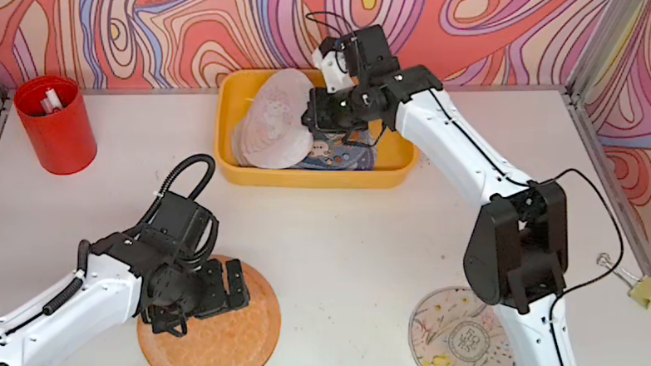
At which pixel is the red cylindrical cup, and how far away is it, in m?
(55, 118), 1.011 m
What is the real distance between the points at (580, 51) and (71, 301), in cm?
109.0
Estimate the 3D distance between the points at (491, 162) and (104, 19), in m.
0.765
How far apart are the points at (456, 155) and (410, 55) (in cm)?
56.9
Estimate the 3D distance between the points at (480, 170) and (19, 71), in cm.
93.5
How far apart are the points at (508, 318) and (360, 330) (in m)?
0.302
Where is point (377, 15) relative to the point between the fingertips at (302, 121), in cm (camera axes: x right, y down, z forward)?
14.9, -20.6, 13.1
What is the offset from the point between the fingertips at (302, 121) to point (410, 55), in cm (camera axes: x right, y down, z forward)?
22.8, -14.1, 19.7
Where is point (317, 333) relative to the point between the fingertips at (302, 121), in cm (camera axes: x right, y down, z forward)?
1.6, 32.3, -9.5
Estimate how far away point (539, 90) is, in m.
1.269
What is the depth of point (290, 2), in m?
1.122
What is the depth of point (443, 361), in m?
0.883
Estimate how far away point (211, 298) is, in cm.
77.7
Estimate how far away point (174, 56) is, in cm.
120.1
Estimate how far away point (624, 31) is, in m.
1.120
